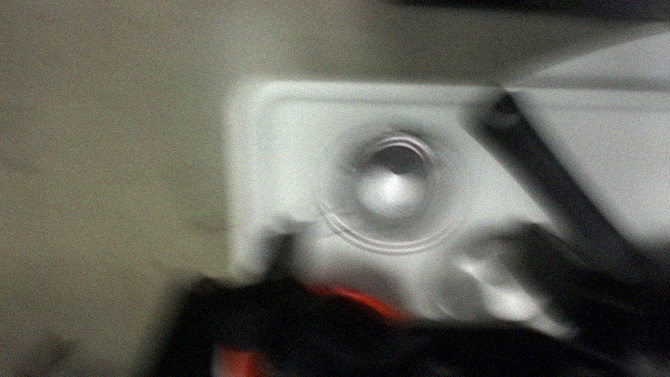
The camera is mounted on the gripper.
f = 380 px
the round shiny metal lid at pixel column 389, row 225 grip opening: 9.9 cm
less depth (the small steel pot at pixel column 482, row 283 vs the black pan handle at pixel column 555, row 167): the black pan handle
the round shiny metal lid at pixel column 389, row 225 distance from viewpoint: 30.4 cm
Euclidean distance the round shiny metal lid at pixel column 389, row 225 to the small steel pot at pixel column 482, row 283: 9.7 cm
